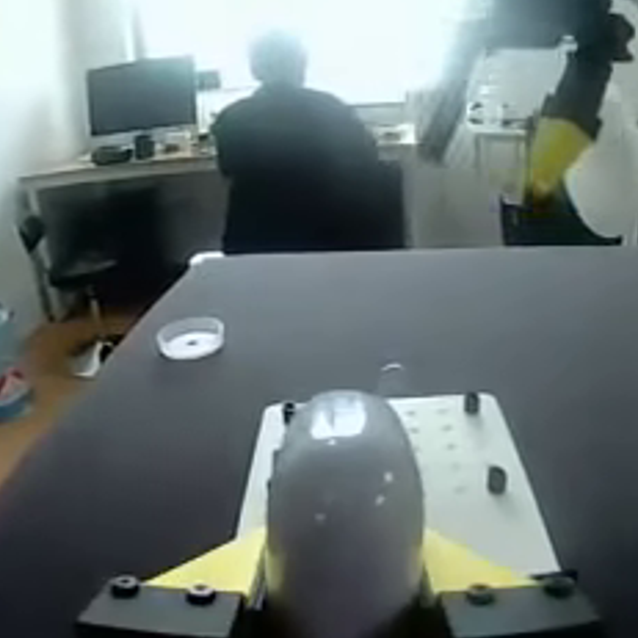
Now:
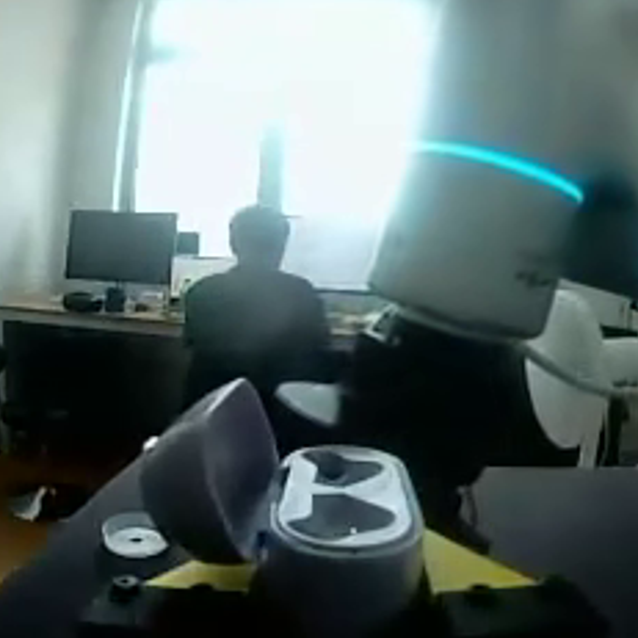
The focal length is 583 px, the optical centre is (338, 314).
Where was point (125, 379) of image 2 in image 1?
[166, 219]
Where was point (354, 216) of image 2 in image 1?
[377, 32]
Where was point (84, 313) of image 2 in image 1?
[115, 165]
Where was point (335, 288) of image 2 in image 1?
[368, 103]
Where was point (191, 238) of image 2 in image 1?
[212, 76]
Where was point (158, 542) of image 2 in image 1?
[213, 343]
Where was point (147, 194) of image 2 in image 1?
[158, 42]
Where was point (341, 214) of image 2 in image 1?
[360, 30]
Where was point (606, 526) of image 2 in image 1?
out of view
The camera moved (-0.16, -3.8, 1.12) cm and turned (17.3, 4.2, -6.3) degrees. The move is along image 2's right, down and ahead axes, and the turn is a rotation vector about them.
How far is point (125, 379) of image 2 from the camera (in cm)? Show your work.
In image 1: (166, 219)
Lens distortion: too large to triangulate
Depth by eye ≈ 263.3 cm
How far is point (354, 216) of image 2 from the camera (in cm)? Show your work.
In image 1: (377, 32)
Lens distortion: too large to triangulate
Depth by eye ≈ 279.2 cm
